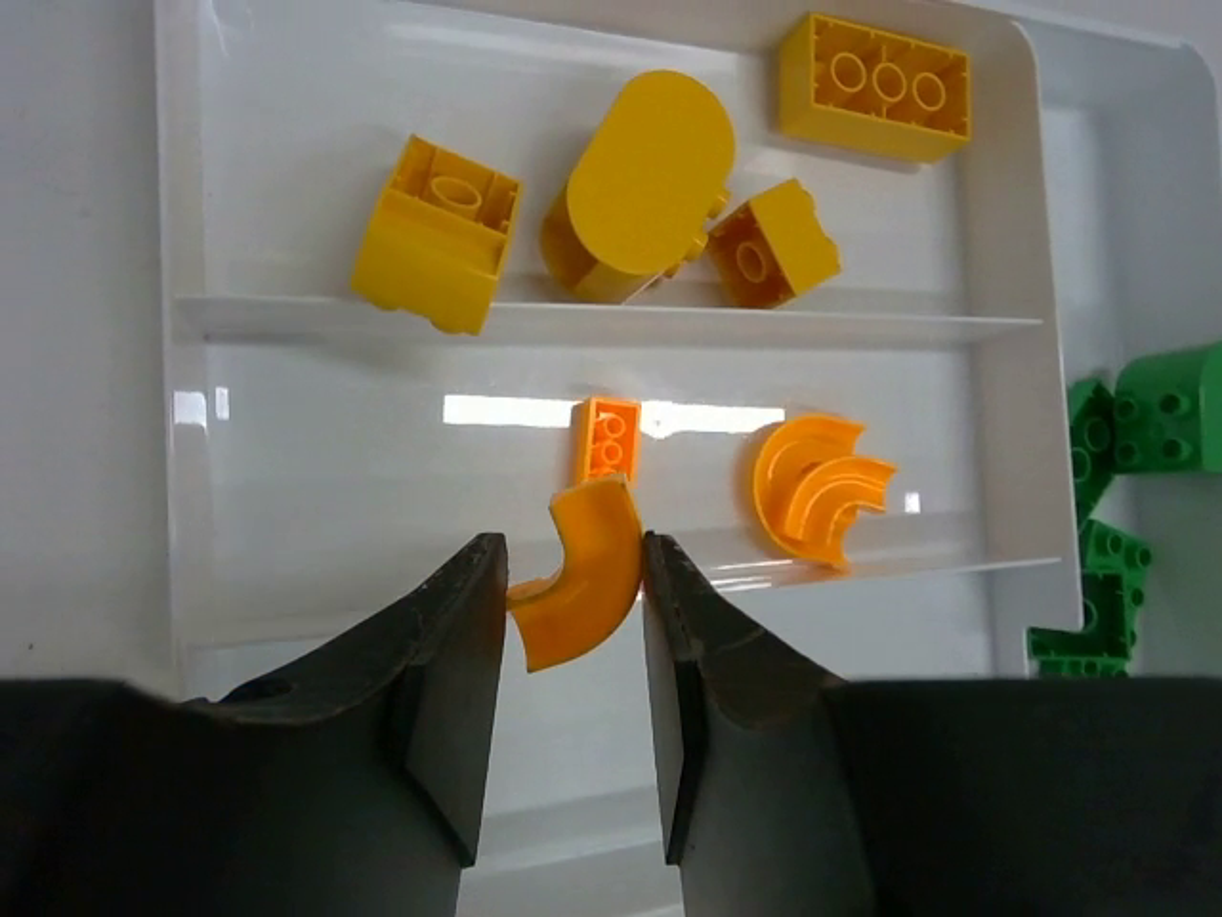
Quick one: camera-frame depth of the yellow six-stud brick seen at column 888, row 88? 249 mm
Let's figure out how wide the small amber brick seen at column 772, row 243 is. 36 mm
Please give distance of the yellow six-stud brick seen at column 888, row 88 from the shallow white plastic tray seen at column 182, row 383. 234 mm
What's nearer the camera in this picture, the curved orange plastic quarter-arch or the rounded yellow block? The curved orange plastic quarter-arch
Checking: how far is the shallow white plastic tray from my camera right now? 173 mm
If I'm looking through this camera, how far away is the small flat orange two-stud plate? 223 mm
